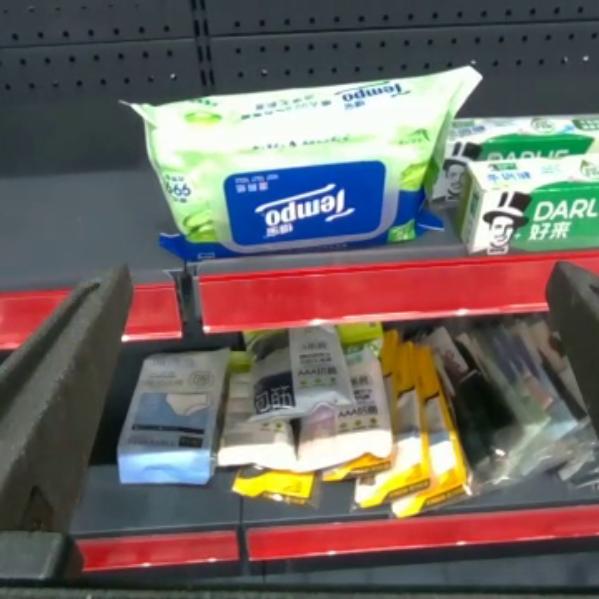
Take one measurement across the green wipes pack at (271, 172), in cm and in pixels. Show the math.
Physical size ≈ 17.7 cm
Opposite edges: (161, 185), (442, 153)
Apparent size = sqrt((442 - 161)^2 + (185 - 153)^2) = 283 px
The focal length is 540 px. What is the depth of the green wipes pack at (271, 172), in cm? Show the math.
Distance = focal length * physical size / apparent size = 540 * 17.7 / 283 = 33.8 cm
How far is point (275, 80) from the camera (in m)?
0.564
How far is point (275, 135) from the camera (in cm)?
31.1
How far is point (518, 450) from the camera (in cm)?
81.9
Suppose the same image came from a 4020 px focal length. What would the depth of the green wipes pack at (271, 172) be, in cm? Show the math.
Distance = focal length * physical size / apparent size = 4020 * 17.7 / 283 = 251.4 cm
